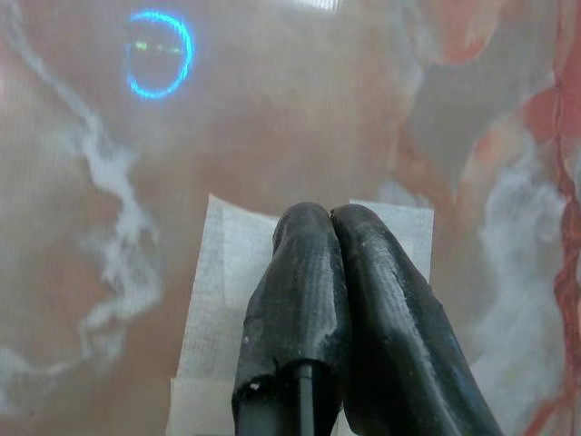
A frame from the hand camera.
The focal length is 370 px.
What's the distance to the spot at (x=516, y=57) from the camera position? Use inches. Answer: 5.8 in
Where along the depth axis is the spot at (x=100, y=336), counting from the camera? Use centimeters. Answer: 11.7 cm
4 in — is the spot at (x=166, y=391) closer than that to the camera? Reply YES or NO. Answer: NO
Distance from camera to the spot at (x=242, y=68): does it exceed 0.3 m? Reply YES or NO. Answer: NO
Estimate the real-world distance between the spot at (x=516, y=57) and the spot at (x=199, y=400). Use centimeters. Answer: 17.8 cm
